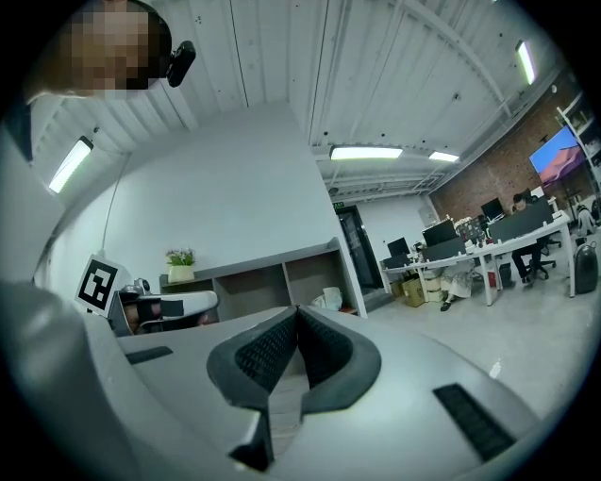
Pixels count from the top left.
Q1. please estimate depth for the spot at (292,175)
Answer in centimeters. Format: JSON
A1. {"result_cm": 86.3}

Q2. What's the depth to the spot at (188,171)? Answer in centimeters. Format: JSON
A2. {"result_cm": 83.8}

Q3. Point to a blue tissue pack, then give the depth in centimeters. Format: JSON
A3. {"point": null, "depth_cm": null}

